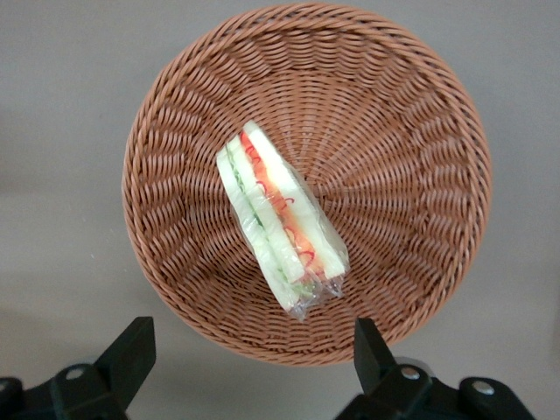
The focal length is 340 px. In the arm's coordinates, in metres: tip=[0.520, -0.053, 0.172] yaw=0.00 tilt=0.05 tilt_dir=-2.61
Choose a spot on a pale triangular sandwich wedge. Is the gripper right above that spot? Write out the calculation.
Pale triangular sandwich wedge: at (278, 219)
Spot straight below the gripper: (265, 283)
Offset right in the image: about 0.007 m
Offset up in the image: about 0.036 m
Image right, in the arm's axes = (cos(yaw), sin(yaw)) = (cos(0.00), sin(0.00)) = (1.000, 0.000)
Image up, in the arm's axes = (-sin(yaw), cos(yaw)) = (0.000, 1.000)
Move = offset right * image right + offset up * image up = 0.007 * (1.000, 0.000) + 0.036 * (0.000, 1.000) = (0.007, 0.036) m
Target = tip + move = (0.520, -0.053) + (0.007, 0.036) = (0.527, -0.017) m
Distance to move = sqrt(0.007^2 + 0.036^2) = 0.037 m
Lined up (within 0.02 m)? 0.037 >= 0.02, so no
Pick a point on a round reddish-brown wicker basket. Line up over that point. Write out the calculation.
Round reddish-brown wicker basket: at (420, 140)
Spot straight below the gripper: (265, 283)
Offset right in the image: about 0.125 m
Offset up in the image: about 0.088 m
Image right, in the arm's axes = (cos(yaw), sin(yaw)) = (cos(0.00), sin(0.00)) = (1.000, 0.000)
Image up, in the arm's axes = (-sin(yaw), cos(yaw)) = (0.000, 1.000)
Move = offset right * image right + offset up * image up = 0.125 * (1.000, 0.000) + 0.088 * (0.000, 1.000) = (0.125, 0.088) m
Target = tip + move = (0.520, -0.053) + (0.125, 0.088) = (0.645, 0.035) m
Distance to move = sqrt(0.125^2 + 0.088^2) = 0.153 m
Already lined up (within 0.02 m)? 0.153 >= 0.02, so no
